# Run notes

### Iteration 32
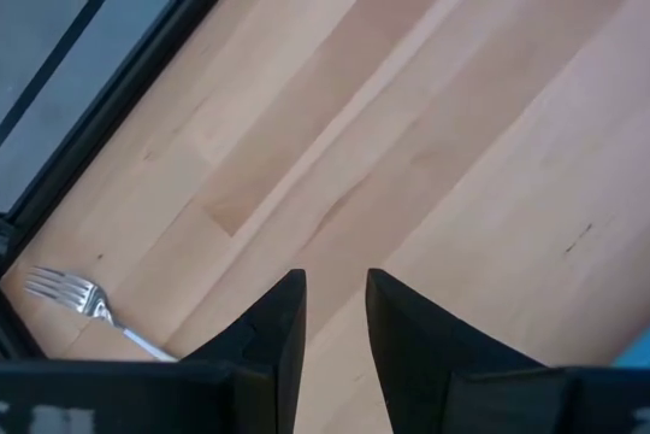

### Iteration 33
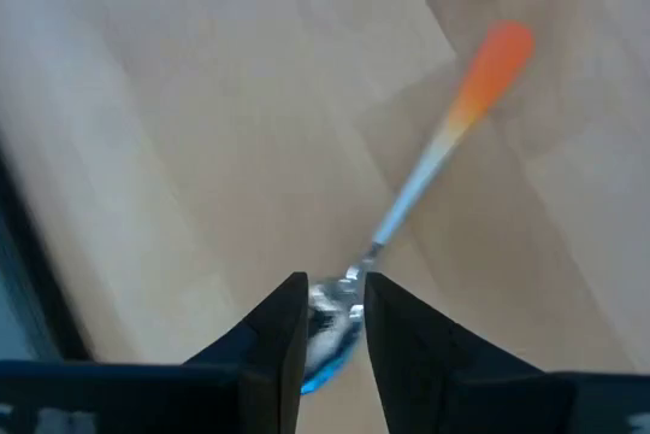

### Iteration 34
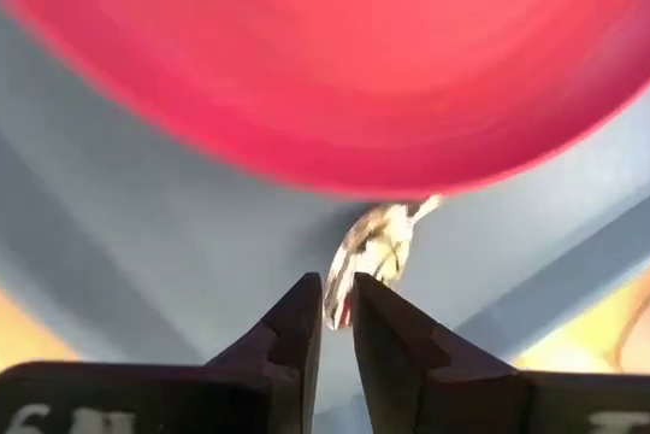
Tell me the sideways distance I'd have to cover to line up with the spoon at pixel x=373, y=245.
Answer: Right 1.8cm.
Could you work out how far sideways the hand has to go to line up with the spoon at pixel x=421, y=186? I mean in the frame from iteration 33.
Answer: Right 3.9cm.
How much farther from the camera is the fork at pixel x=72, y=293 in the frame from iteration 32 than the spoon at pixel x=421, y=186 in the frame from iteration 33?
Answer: 16.9cm.
